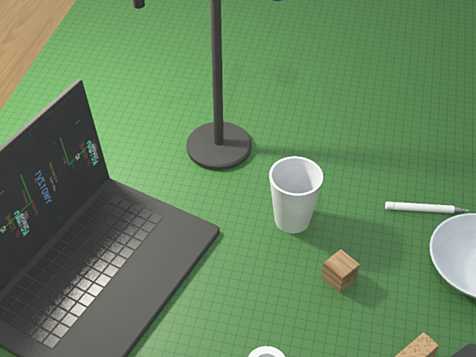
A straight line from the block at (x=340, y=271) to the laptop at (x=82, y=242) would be 15.1 inches long.
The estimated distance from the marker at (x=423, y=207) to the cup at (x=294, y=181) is 8.2 inches.
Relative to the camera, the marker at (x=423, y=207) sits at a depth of 44.6 inches.
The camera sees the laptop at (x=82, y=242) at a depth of 42.5 inches.
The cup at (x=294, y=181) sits 43.6 inches from the camera.
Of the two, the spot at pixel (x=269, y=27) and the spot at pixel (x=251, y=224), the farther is the spot at pixel (x=269, y=27).
